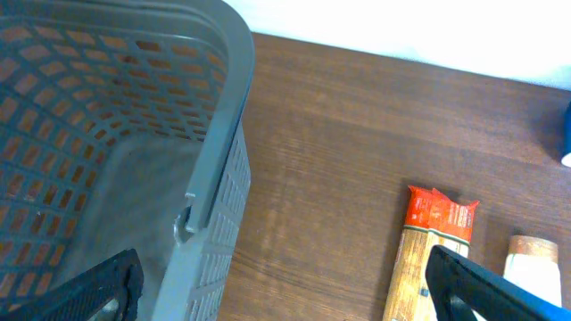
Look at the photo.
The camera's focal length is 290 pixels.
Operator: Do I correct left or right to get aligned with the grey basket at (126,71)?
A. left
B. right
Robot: A.
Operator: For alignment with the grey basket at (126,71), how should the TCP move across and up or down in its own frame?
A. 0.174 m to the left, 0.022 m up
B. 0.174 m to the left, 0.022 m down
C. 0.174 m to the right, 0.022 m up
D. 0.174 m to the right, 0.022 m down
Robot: A.
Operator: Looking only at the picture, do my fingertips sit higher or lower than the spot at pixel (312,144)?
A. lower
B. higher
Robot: A.
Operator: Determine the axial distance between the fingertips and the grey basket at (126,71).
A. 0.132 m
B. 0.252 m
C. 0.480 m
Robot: B.
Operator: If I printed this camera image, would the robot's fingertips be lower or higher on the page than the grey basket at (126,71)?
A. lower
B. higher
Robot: A.
